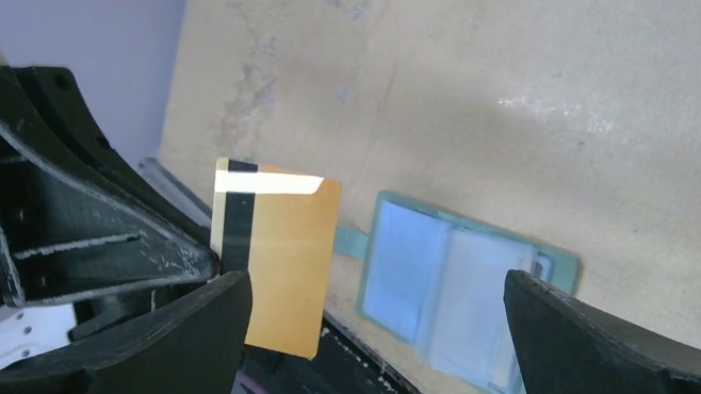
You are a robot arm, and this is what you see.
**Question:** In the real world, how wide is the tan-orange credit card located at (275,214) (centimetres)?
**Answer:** approx. 5.0 cm

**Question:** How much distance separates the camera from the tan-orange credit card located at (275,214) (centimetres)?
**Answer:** approx. 19.0 cm

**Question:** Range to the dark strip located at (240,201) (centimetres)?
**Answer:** approx. 19.1 cm

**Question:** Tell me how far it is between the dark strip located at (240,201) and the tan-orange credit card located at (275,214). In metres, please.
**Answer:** approx. 0.016 m

